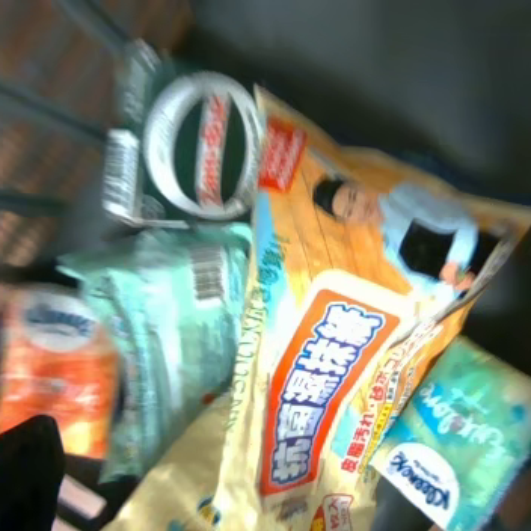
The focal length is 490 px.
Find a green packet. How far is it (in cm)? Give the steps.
Location: (459, 444)
Edge pixels: (418, 505), (511, 368)
Apparent span = sqrt((511 - 418)**2 + (505 - 368)**2) = 166 px
Physical span ~ 7.4 cm
Distance from the camera = focal length * physical span / apparent span = 490 * 7.4 / 166 = 21.8 cm
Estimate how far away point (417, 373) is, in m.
0.217
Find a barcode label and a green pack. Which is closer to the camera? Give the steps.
Barcode label: pixel (207, 257), depth ~ 21.4 cm
Green pack: pixel (183, 145), depth ~ 18.6 cm
Comparison: 18.6 < 21.4
Closer to the camera: green pack
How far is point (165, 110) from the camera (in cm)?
17.9
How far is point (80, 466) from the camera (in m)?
0.237
